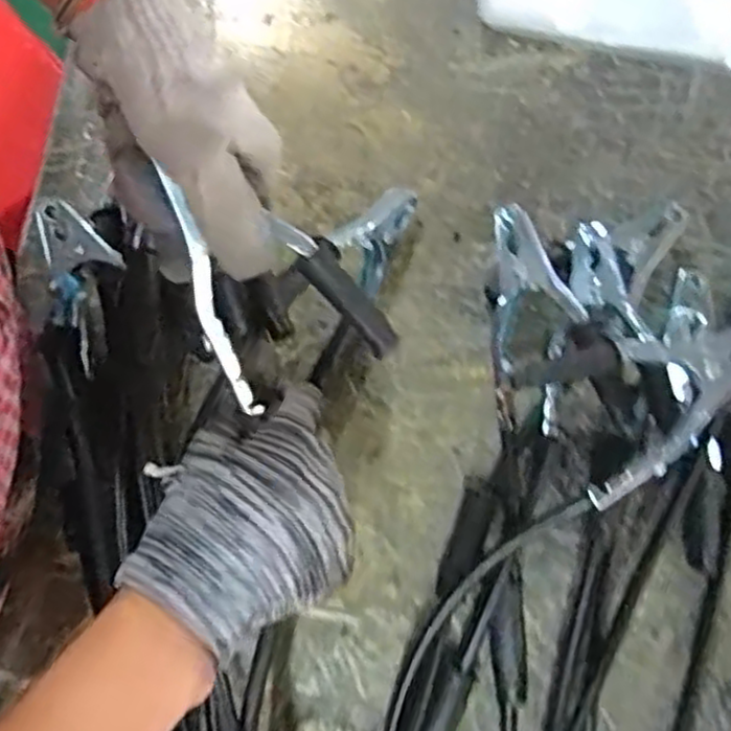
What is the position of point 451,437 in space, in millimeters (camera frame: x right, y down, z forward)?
(55, 40, 490)

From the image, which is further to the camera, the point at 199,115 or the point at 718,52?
the point at 718,52

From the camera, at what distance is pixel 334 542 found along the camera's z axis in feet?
1.11

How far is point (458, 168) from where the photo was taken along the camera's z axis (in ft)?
1.73

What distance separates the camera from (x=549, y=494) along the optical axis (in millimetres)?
487

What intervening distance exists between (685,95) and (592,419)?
0.26 m

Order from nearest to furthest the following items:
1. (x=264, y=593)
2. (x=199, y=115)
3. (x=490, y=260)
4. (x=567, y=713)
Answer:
(x=199, y=115)
(x=264, y=593)
(x=567, y=713)
(x=490, y=260)

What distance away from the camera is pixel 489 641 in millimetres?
462

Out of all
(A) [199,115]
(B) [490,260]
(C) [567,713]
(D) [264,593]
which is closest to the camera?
(A) [199,115]

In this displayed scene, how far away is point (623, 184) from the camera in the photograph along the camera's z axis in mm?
528

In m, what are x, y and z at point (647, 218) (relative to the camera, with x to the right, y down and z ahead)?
(0.200, -0.106, 0.511)

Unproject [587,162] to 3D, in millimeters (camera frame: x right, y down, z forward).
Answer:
(166, -152, 533)

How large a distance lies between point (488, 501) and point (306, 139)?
279 millimetres

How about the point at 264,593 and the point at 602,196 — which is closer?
the point at 264,593

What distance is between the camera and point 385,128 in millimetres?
534

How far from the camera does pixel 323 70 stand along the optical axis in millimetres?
547

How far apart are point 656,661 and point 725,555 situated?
72 millimetres

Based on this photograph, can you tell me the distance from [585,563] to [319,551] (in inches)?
8.13

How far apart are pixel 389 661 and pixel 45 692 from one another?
0.21m

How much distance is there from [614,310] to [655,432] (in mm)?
74

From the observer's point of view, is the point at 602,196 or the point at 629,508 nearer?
the point at 629,508

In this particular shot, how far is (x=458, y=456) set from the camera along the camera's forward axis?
1.604 feet

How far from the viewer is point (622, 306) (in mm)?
459
